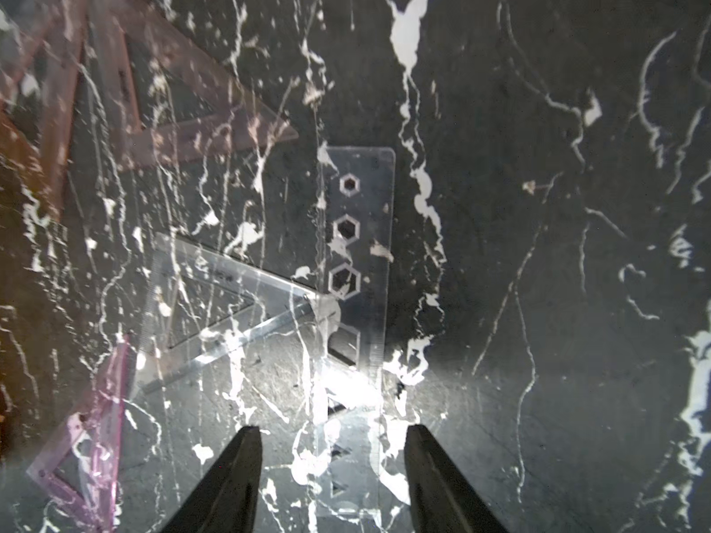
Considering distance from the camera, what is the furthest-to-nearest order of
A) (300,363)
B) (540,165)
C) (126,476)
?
1. (126,476)
2. (300,363)
3. (540,165)

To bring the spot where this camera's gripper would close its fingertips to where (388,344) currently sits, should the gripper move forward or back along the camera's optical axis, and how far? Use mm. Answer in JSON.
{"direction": "forward", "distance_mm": 41}

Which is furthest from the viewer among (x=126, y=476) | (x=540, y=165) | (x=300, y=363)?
(x=126, y=476)

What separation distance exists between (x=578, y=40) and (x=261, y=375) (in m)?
0.180

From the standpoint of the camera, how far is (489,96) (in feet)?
0.389

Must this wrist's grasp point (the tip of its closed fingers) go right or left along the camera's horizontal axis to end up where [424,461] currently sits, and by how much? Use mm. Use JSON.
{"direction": "right", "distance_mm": 24}

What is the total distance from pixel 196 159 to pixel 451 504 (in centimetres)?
14.8

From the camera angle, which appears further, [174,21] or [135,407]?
[135,407]

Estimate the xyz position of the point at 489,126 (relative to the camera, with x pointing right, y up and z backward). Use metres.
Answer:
(0.051, 0.050, -0.120)

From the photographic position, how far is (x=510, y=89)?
118mm

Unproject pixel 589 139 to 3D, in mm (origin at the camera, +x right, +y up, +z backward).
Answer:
(86, 44, -117)

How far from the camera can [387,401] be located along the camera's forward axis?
13.9cm

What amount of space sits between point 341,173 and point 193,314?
9.7 centimetres

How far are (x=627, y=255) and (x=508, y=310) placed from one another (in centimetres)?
4.6

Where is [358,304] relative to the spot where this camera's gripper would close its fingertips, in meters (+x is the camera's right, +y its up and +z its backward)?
(0.007, 0.036, -0.040)

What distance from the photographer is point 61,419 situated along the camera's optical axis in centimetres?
16.1

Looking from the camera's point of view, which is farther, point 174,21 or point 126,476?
point 126,476

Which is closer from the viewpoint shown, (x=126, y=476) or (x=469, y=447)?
(x=469, y=447)

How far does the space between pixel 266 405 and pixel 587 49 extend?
0.190 meters

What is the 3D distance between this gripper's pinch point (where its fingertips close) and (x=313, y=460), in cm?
6.7

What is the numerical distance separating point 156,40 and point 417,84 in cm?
11.6

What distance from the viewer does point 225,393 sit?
0.147m

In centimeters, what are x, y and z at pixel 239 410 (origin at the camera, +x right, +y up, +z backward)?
(-6.0, -6.8, -14.8)

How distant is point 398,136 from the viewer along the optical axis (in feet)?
0.405

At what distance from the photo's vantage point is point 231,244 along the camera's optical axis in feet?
0.448

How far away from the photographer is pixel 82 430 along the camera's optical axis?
0.159 metres

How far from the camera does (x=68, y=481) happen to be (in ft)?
0.542
